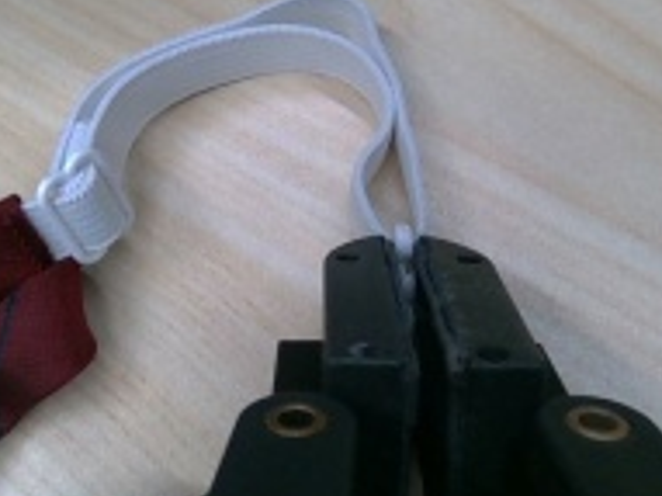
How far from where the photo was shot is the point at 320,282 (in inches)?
4.53

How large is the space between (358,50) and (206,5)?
31 mm

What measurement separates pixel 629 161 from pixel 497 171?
0.021 meters

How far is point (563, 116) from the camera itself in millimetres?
123

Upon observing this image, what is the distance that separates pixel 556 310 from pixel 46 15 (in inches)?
3.98

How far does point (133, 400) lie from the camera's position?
0.110 meters

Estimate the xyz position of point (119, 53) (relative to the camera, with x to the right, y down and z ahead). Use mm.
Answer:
(-37, -34, 131)

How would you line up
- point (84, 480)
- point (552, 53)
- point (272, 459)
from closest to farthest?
point (272, 459), point (84, 480), point (552, 53)

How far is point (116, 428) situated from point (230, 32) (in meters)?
0.064

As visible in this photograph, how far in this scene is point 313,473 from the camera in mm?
62

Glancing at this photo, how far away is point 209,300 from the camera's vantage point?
0.115 m

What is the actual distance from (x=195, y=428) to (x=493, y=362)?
5.3cm

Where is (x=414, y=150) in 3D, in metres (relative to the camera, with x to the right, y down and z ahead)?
(0.013, -0.015, 0.118)

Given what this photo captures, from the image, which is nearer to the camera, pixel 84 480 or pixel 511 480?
pixel 511 480

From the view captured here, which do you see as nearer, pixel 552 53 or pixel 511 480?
pixel 511 480

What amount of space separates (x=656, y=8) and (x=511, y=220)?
0.048m

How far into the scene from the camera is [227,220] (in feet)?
0.391

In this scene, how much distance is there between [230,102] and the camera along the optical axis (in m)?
0.126

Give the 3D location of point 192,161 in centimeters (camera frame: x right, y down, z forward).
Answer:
(-2.3, -1.4, 12.3)

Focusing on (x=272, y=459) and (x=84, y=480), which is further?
(x=84, y=480)

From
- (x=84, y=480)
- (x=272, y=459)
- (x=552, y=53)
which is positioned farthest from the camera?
(x=552, y=53)

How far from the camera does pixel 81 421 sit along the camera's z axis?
110mm

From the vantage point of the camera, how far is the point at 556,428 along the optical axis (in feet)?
0.222
